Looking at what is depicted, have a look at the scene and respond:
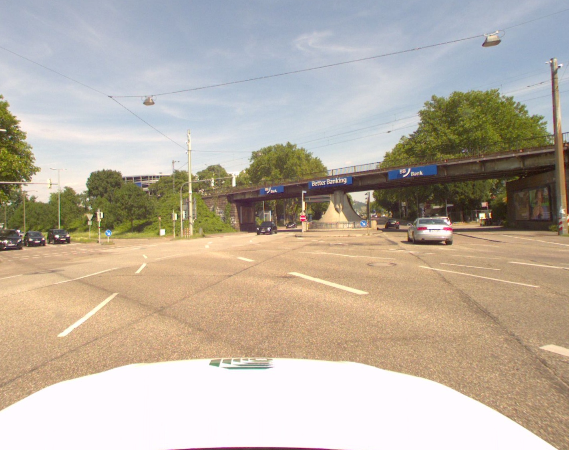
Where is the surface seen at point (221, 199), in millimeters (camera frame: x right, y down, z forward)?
(-11058, -4195, 64416)

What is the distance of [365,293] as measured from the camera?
7106mm

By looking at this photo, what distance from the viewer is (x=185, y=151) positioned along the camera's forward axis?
150 ft

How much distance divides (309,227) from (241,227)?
68.6 feet

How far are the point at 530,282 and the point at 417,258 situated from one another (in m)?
4.07

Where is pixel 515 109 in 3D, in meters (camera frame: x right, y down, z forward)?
(36.01, -18.23, 66.61)

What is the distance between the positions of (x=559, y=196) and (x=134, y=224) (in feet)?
198

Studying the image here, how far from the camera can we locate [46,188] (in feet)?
102

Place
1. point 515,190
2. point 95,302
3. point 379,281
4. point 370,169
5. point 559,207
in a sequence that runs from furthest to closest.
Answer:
point 370,169, point 515,190, point 559,207, point 379,281, point 95,302

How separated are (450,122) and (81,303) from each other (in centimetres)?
8174

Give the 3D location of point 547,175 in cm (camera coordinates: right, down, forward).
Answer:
(2062, -399, 3395)

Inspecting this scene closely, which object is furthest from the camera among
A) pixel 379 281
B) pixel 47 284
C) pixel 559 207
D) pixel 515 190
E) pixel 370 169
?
pixel 370 169

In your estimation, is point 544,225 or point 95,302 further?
point 544,225

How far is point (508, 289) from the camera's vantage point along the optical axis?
24.4 feet

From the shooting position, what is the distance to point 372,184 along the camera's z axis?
4690 cm

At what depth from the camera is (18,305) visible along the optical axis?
6.62 meters

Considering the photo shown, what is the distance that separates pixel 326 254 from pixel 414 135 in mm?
71153

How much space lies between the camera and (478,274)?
908cm

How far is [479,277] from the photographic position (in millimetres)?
8786

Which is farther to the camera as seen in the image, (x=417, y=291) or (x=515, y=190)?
(x=515, y=190)

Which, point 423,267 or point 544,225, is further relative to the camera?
point 544,225

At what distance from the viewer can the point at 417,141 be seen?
76406 millimetres

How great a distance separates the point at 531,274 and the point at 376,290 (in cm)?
419
